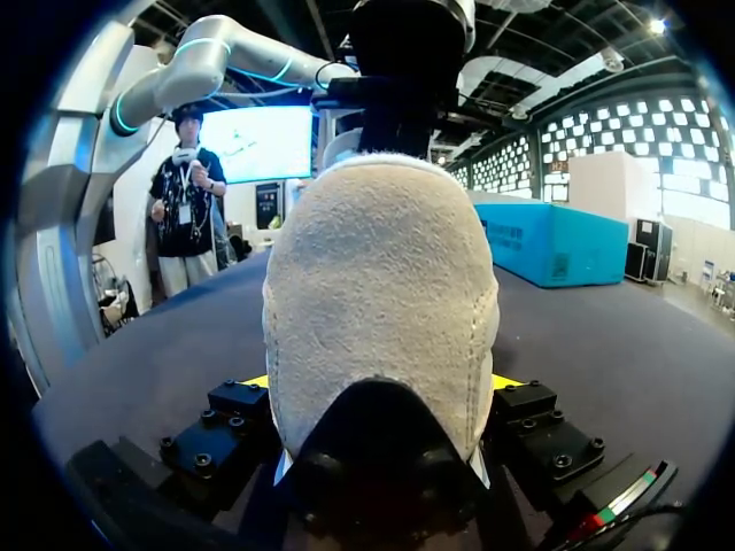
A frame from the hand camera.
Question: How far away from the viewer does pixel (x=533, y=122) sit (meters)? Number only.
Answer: 4.57

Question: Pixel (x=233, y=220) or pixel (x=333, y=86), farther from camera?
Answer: pixel (x=233, y=220)

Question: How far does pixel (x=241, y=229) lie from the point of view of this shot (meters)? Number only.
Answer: 3.27

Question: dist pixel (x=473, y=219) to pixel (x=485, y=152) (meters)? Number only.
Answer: 7.56

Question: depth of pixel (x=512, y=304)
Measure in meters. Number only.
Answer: 0.29

